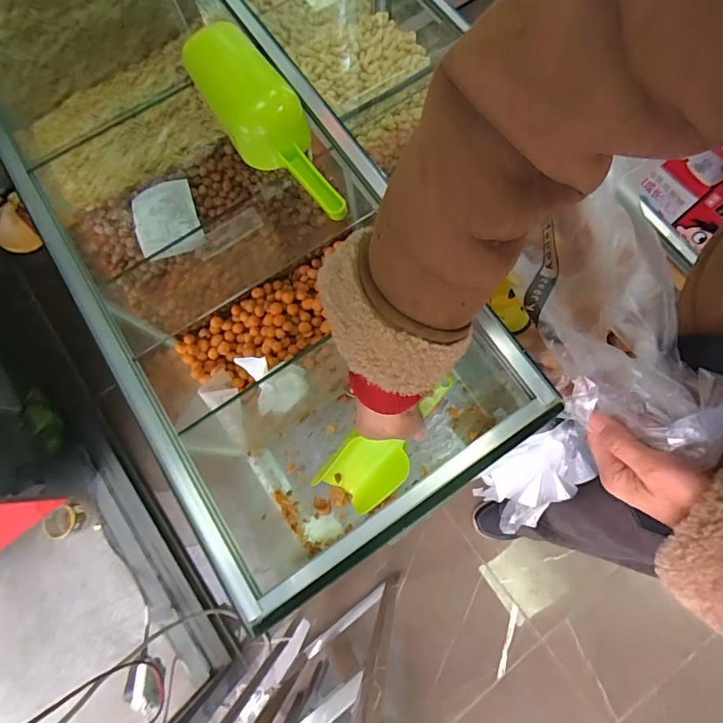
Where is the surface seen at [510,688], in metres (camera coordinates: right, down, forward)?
(0.344, 0.743, 1.061)

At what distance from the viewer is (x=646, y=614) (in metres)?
1.085

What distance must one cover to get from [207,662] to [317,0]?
1410 millimetres

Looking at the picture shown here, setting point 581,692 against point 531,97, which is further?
point 581,692

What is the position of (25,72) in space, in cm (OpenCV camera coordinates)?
(-39.6, -34.4, 54.7)

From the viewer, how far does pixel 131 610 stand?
1.093 meters

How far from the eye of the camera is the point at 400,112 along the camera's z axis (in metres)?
0.716

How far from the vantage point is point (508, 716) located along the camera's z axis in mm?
1055

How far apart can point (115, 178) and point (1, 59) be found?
18.0cm

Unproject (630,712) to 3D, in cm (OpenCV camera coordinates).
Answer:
(60.2, 77.9, 102.2)

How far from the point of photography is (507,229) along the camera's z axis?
0.827ft

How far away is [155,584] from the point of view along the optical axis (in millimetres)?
1117

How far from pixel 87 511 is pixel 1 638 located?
0.350 m

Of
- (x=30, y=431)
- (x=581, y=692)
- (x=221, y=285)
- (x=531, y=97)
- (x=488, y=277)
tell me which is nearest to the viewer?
(x=531, y=97)

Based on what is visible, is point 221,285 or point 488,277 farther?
point 221,285

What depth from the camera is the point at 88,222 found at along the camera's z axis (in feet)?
1.759

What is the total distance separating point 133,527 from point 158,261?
34.01 inches

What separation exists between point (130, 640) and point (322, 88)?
123.3cm

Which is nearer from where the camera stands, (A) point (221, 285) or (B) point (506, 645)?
(A) point (221, 285)

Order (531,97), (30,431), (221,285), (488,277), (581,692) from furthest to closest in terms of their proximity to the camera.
(30,431) > (581,692) > (221,285) > (488,277) > (531,97)

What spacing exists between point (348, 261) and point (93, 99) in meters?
0.500

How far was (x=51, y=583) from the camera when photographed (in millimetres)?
1168

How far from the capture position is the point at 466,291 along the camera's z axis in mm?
287
